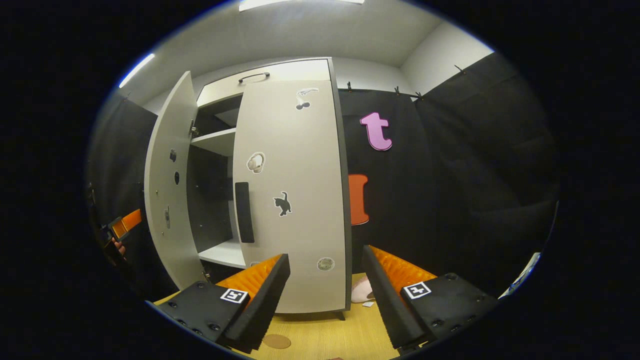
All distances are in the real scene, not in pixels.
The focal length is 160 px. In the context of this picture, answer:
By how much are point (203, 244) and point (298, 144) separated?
554 mm

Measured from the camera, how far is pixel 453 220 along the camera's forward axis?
666 mm

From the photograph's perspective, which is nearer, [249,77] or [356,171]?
[249,77]

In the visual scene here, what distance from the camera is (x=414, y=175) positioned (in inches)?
32.83

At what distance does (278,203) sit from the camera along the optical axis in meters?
0.371

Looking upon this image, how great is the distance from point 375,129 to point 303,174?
70.6cm

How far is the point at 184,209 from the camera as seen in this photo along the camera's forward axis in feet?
1.247

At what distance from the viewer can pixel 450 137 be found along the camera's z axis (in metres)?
0.685

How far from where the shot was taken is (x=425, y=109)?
844 millimetres

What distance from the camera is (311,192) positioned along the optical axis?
0.374 m

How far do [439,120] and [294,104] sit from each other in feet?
3.082

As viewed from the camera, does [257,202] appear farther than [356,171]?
No

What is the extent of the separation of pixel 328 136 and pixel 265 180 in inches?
7.87

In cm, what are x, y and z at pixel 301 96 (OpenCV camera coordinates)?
(-5.7, -28.6, 39.4)

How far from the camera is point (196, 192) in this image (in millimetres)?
460

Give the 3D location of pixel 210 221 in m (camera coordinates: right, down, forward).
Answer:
(-0.459, 0.175, 0.530)

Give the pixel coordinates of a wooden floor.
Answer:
[325, 335]

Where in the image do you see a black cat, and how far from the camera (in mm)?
(282, 203), 371 mm

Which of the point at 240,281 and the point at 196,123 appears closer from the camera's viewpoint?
the point at 240,281

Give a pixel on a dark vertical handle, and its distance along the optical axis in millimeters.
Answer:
(242, 212), 342 millimeters

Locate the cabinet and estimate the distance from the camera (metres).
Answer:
(280, 70), 0.413 metres
